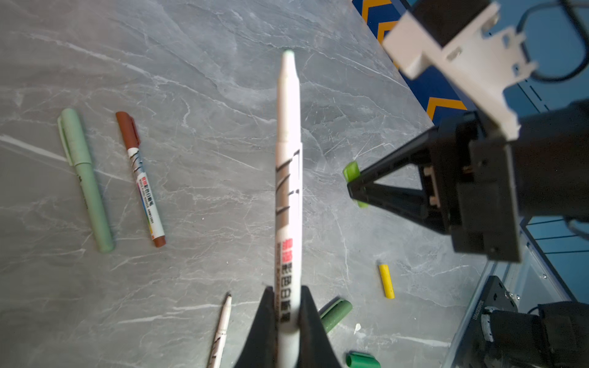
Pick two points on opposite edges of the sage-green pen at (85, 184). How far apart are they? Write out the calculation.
Physical size ≈ 13.7 cm
Opposite edges: (64, 109), (105, 252)
Apparent size = √((105 - 64)² + (252 - 109)²) = 149 px
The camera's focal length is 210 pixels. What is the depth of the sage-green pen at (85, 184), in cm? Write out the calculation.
Depth = focal length · physical size / apparent size = 210 · 13.7 / 149 = 19.3 cm
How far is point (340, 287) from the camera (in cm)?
26.7
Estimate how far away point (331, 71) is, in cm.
41.6
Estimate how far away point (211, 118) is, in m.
0.273
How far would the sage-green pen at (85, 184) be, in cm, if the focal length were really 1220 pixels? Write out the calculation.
Depth = focal length · physical size / apparent size = 1220 · 13.7 / 149 = 112.2 cm
